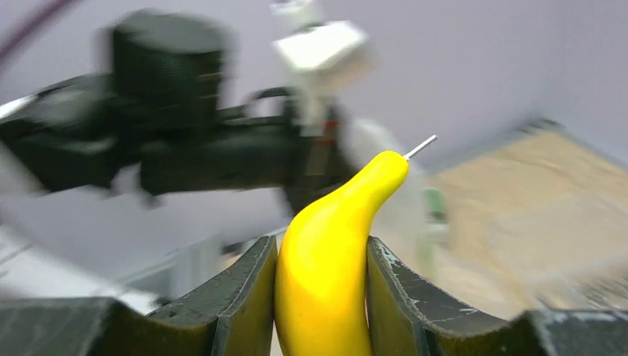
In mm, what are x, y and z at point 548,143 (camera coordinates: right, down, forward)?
(460, -67, 726)

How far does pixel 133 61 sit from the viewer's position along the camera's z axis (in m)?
0.221

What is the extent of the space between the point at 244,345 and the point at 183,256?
73.2 centimetres

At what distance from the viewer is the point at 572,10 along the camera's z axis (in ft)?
2.120

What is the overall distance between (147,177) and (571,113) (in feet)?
2.584

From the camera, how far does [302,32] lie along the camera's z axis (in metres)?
0.260

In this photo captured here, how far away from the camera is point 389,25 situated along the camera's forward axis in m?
0.637

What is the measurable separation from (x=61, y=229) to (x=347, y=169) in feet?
1.958

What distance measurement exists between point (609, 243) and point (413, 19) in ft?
1.499

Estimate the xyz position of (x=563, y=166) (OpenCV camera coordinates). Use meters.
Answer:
(0.450, -0.021, 0.666)

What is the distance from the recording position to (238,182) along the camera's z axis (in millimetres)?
284

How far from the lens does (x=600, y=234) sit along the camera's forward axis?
1.768 feet

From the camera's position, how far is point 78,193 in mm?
654

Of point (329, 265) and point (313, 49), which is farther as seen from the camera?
point (313, 49)

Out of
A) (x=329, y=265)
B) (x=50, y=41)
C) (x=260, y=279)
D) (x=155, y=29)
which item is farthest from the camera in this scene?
(x=50, y=41)

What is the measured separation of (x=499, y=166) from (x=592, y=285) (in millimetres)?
284

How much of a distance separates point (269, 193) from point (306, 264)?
634 millimetres

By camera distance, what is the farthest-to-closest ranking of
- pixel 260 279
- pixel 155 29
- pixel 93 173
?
1. pixel 93 173
2. pixel 155 29
3. pixel 260 279

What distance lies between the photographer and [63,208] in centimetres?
66.0

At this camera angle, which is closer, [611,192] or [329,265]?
[329,265]

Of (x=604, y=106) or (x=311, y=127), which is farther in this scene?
(x=604, y=106)

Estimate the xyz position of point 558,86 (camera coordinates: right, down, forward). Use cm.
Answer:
(48.9, -18.3, 74.0)

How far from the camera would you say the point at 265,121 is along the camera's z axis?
0.294 m
